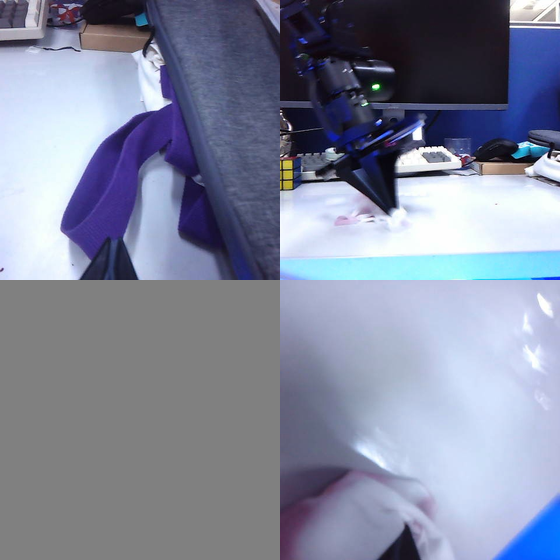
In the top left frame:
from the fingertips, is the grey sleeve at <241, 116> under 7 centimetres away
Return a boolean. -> False
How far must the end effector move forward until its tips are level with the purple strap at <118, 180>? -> Along where the gripper points, the separation between its tips and the purple strap at <118, 180> is 0.101 metres.
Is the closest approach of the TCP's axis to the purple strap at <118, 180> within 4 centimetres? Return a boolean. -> False
